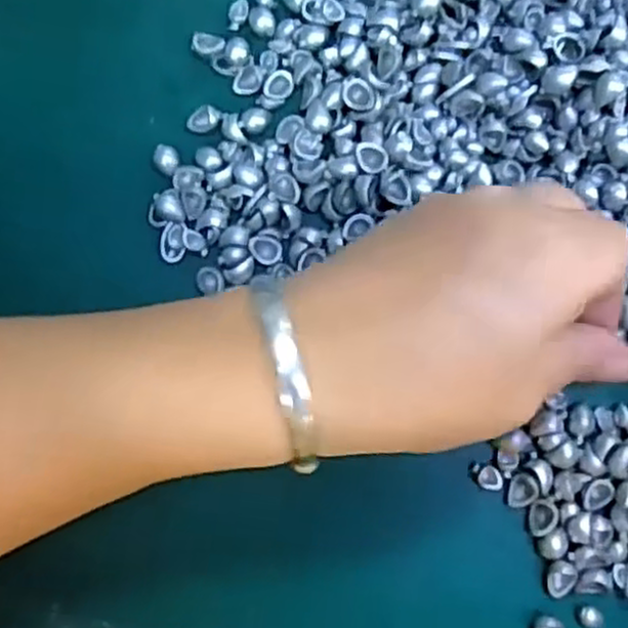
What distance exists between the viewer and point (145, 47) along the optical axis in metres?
0.288

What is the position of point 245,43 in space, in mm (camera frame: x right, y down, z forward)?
(-26, -105, 287)

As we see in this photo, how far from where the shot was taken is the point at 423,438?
7.62 inches

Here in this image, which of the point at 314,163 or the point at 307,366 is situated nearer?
the point at 307,366

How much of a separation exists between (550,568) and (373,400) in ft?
0.395

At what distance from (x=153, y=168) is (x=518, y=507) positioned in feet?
0.597

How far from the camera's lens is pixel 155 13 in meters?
0.289

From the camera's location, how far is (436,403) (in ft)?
0.625

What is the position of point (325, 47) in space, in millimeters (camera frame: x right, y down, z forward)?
(4, -102, 284)

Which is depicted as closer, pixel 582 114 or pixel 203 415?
pixel 203 415

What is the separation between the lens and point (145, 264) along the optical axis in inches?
11.03

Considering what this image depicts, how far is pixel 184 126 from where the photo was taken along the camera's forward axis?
28.5 centimetres

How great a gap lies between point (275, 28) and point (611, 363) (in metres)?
0.174

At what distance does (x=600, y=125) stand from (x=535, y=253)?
0.340 feet

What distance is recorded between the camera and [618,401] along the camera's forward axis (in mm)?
272

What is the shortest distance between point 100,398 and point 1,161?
0.439 feet

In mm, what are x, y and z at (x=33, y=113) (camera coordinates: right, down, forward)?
(-108, -78, 288)

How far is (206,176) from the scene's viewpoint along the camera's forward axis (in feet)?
0.917

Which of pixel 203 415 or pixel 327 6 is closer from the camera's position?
pixel 203 415

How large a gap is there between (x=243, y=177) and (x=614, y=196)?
0.135 m

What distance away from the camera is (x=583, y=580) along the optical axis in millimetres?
260
